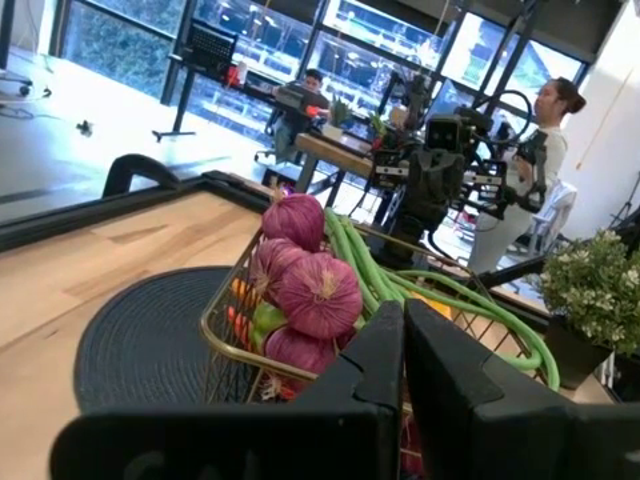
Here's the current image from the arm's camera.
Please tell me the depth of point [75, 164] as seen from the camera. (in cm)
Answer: About 318.9 cm
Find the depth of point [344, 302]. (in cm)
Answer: About 26.0 cm
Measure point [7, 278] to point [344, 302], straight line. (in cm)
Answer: About 30.0 cm
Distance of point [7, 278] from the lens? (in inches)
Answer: About 15.0 in
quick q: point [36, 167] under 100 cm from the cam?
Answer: No
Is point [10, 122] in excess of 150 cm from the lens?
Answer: Yes
